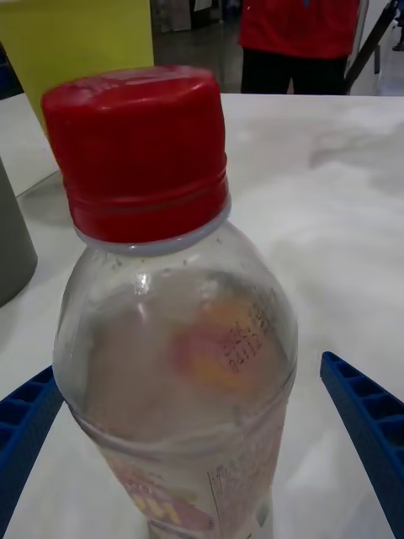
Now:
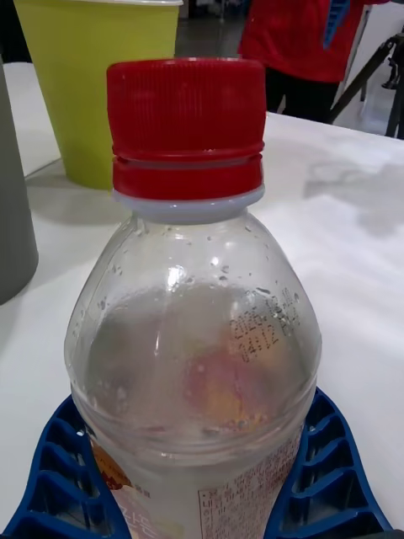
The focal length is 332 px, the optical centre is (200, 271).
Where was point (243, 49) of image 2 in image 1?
[243, 39]
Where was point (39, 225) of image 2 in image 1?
[38, 230]
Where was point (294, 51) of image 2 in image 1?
[294, 33]
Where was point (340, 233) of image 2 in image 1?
[350, 198]
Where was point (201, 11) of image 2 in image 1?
[204, 20]
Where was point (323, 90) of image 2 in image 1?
[330, 64]
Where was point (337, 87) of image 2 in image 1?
[346, 59]
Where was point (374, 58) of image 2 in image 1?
[381, 21]
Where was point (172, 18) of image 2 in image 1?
[143, 4]
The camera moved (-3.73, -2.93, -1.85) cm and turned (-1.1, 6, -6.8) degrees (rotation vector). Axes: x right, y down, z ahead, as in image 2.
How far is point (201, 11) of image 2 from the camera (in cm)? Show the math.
Same point in image 1: (204, 20)
Lens distortion: small
Corrected for the turn = (204, 20) rotated by (1.1, -6, 6.8) degrees = (200, 10)
Parallax in x = 200 - 201 = -1 px, too small to triangulate
Estimated depth ≈ 472.1 cm
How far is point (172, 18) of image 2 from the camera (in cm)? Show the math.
Same point in image 1: (143, 4)
Lens distortion: small
Corrected for the turn = (143, 4) rotated by (1.1, -6, 6.8) degrees = (139, -19)
Parallax in y = -19 - 18 = -37 px
Pixels from centre = -19 - 271 = -290 px
Depth = (focal length × move down - pixels from centre × move ahead) / parallax = (332 × (-2.93) - (-290) × (-1.85)) / (-37) = (-972.76 - 536.5) / (-37) = -1509.26 / (-37) = 40.8 cm
